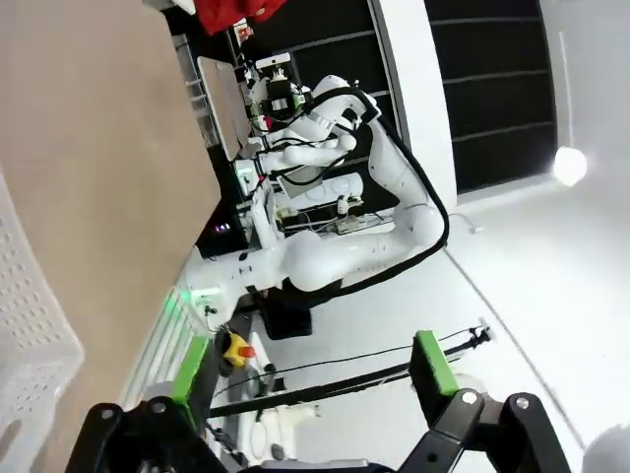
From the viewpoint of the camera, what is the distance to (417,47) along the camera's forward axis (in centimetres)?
390.2

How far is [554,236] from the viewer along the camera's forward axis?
372.0 centimetres

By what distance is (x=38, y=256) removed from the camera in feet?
0.903

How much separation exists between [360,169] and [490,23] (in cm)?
290.9

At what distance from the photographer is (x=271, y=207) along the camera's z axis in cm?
260.2

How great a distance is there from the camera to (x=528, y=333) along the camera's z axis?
2.720m

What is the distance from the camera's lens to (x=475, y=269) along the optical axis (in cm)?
366.9

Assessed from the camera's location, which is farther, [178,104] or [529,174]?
[529,174]

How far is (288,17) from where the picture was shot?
3840 mm

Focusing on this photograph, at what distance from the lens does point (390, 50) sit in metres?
3.964

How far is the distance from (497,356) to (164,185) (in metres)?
2.923

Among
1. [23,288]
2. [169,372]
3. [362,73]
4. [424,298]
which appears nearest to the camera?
[23,288]

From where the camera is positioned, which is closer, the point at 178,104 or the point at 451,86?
the point at 178,104

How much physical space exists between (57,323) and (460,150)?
5.264m

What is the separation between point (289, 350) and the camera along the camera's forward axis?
340.0cm

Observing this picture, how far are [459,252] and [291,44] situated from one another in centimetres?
329.1

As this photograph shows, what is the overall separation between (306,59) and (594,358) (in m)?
4.546

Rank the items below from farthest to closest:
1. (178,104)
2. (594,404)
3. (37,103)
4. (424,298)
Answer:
(424,298)
(594,404)
(178,104)
(37,103)

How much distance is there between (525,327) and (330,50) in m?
3.873

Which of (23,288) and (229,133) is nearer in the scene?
(23,288)

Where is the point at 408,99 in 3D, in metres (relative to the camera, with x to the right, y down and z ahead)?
(1.213, -1.838, 4.229)

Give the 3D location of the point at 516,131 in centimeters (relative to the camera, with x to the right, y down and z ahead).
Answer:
(308.1, -168.2, 464.2)

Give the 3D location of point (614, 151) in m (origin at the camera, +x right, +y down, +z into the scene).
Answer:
(4.026, -1.216, 3.425)
